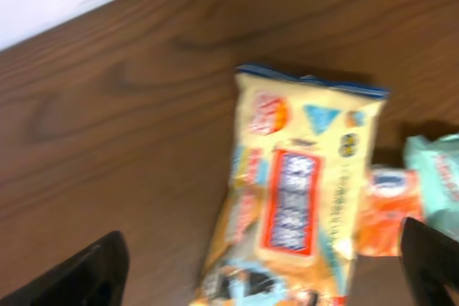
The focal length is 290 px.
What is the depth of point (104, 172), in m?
0.27
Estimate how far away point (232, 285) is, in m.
0.23
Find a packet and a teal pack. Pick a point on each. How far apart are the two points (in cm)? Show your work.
Packet: at (280, 257), depth: about 22.8 cm
Teal pack: at (450, 160), depth: about 25.1 cm
Difference in the image plane: about 16.9 cm
Depth difference = 25.1 - 22.8 = 2.3 cm
Straight-line distance = sqrt(difference in the image plane^2 + depth difference^2) = sqrt(16.9^2 + 2.3^2) = 17.1 cm
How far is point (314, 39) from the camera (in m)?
0.29
